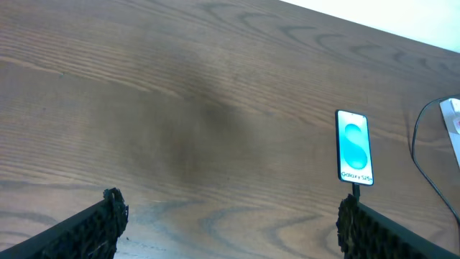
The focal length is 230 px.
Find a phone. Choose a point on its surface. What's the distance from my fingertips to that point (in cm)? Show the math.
Where the fingertips would meet: pixel (229, 212), depth ≈ 9.5 cm
Phone: pixel (352, 129), depth ≈ 50.6 cm
Forward = object depth − fingertip depth = 50.6 − 9.5 = 41.1 cm
Right of the fingertips ≈ 26.4 cm
Down from the fingertips ≈ -3.5 cm
Distance = √(forward² + right² + down²) = √(41.1² + 26.4² + (-3.5)²) = 49.0 cm
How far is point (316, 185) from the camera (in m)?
0.444
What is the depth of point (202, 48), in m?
0.501
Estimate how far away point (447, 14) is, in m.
0.628
